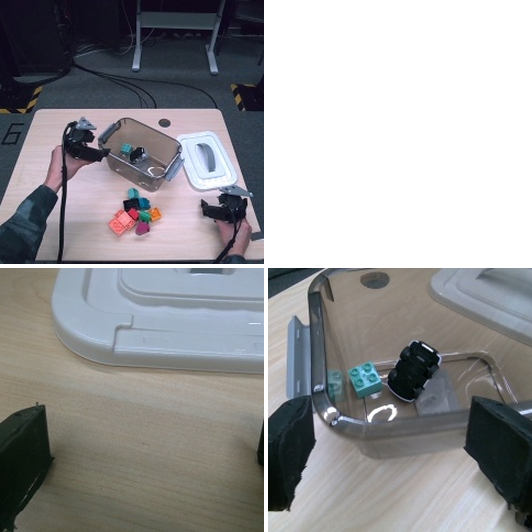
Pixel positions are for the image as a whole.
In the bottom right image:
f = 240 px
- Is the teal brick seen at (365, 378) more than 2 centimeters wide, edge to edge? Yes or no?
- yes
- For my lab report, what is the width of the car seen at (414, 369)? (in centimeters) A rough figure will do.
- 4 centimeters
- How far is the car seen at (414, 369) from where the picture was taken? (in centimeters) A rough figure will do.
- 27 centimeters
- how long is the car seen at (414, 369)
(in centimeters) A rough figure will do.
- 7 centimeters
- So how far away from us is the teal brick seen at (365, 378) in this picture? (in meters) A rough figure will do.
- 0.28 meters
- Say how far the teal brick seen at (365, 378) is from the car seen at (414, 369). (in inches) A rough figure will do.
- 2 inches
